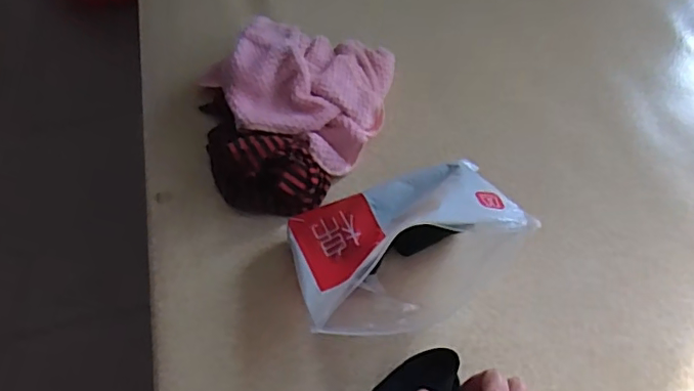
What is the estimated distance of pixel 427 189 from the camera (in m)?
0.622

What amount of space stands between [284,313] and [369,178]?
19.4cm

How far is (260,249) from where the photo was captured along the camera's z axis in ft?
2.071

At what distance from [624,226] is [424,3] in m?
0.426

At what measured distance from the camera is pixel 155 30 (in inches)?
31.89

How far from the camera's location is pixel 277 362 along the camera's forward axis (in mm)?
573

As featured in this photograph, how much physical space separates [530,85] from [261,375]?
0.501 metres

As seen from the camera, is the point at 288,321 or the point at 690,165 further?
the point at 690,165

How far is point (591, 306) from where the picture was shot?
61.1 cm

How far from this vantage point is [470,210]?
55.5cm

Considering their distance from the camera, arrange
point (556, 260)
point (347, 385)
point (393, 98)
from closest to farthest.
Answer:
point (347, 385)
point (556, 260)
point (393, 98)

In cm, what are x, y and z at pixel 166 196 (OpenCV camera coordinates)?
(-21.3, 0.1, 67.5)

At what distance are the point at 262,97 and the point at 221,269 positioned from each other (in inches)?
8.24

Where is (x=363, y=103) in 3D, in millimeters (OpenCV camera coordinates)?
(21, -112, 699)

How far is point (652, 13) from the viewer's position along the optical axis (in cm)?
82.8

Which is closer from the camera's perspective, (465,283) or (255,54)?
(465,283)

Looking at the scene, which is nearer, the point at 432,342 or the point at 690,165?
the point at 432,342

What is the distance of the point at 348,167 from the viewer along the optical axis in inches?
27.12

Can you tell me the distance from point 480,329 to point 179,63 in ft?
1.686

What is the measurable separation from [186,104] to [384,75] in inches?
10.23

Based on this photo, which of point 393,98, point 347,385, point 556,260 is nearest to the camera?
point 347,385

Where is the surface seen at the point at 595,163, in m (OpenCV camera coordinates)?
(0.301, -0.039, 0.693)

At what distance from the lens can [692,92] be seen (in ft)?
2.554
